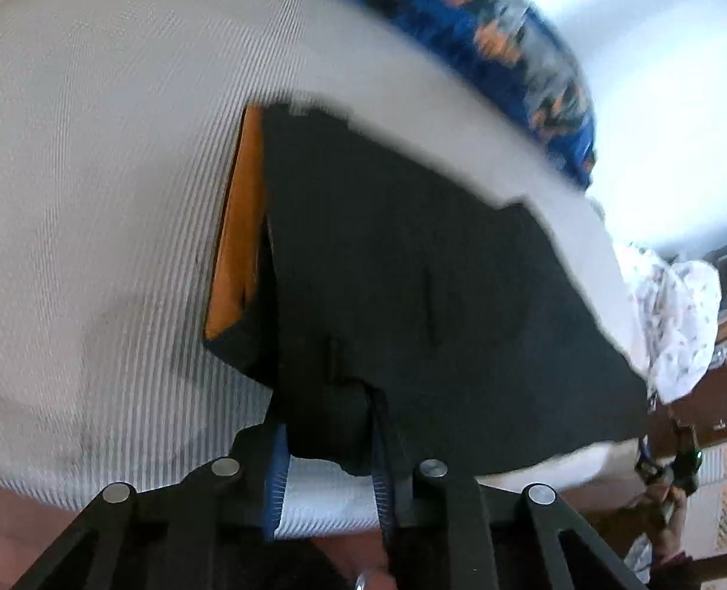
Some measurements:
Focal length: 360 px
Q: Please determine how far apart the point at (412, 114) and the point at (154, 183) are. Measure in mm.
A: about 248 mm
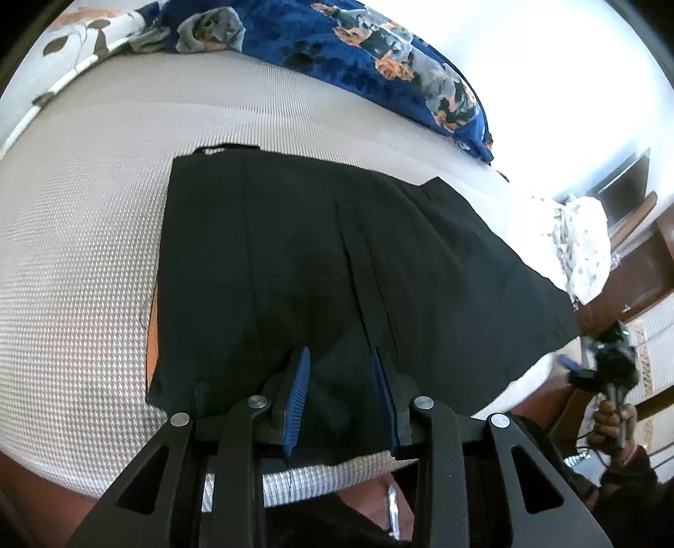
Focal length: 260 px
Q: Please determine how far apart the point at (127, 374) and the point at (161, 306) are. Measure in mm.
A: about 39 mm
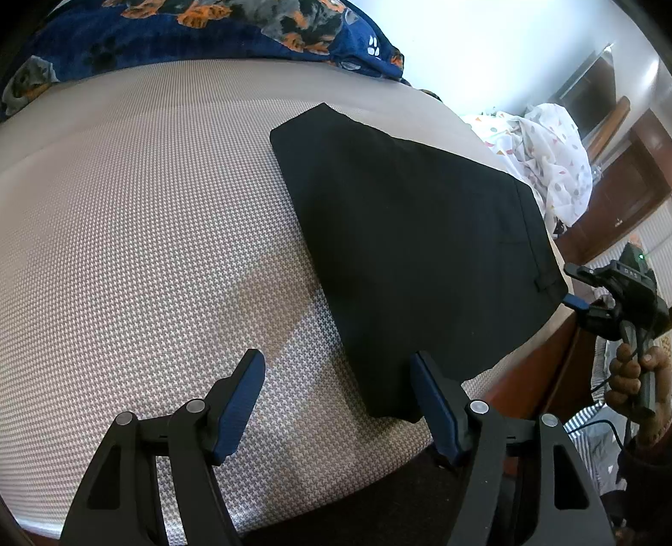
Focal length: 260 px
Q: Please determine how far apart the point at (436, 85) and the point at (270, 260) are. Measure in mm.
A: about 843 mm
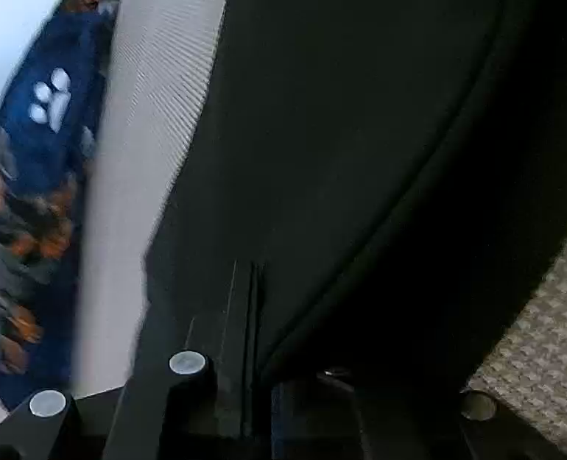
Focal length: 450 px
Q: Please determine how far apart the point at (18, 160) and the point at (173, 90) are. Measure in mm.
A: about 370 mm
